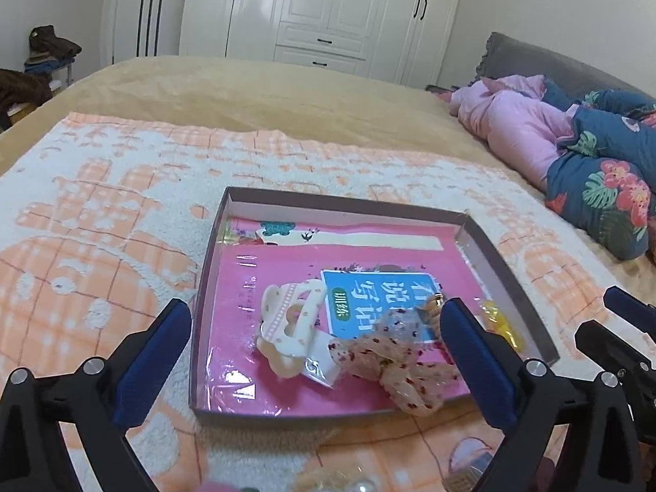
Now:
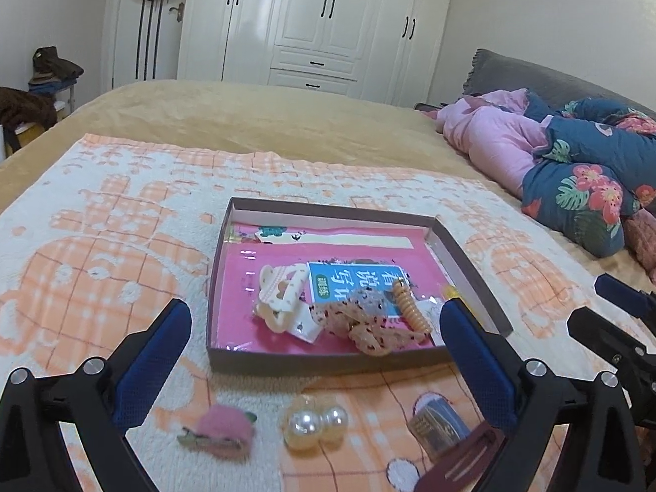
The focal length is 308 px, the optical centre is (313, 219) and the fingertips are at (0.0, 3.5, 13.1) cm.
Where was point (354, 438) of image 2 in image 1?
out of view
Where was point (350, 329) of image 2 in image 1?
[381, 372]
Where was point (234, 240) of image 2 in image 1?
[230, 240]
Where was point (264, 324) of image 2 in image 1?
[267, 365]
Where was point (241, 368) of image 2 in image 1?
[238, 423]
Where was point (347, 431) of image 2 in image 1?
out of view
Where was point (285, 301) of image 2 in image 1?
[296, 341]
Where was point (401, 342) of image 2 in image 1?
[442, 384]
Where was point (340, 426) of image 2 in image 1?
out of view
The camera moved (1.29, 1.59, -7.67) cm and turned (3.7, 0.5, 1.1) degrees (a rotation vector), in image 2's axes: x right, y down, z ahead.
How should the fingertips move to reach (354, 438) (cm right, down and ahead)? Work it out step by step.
Same point in image 1: out of view, so can't triangulate
Depth: about 18.8 cm
Right of the camera: about 3.1 cm
Down from the camera: about 16.6 cm
Offset = (right, down, depth) - fingertips = (3.1, 16.6, 18.8) - (0.0, 3.5, 13.1) = (3.1, 13.1, 5.7) cm
Between the fingers? no
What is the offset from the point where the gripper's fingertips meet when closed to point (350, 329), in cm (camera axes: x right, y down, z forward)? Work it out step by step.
Same point in image 1: (381, 372)
Lens distortion: too large to triangulate
Depth: about 24.9 cm
Right of the camera: about 3.2 cm
Down from the camera: about 9.4 cm
Offset = (right, down, depth) - fingertips = (3.2, 9.4, 24.9) - (0.0, 3.5, 13.1) = (3.2, 5.9, 11.8) cm
Between the fingers? no
